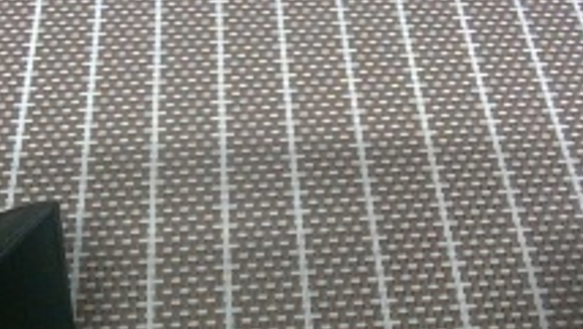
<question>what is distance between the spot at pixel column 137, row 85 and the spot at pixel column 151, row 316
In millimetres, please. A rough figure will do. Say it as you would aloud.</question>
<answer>Forty-nine millimetres.</answer>
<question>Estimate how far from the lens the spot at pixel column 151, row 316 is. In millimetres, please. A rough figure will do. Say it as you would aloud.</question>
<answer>Ninety-eight millimetres.</answer>
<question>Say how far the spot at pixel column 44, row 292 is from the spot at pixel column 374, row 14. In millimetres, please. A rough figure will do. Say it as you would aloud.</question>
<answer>Ninety millimetres.</answer>
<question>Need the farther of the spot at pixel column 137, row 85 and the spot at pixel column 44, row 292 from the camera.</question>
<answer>The spot at pixel column 137, row 85.</answer>
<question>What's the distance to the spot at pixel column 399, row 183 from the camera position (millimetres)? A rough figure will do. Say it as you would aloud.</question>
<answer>One hundred eleven millimetres.</answer>
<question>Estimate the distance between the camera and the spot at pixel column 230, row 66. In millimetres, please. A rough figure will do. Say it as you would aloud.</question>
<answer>One hundred twenty-five millimetres.</answer>
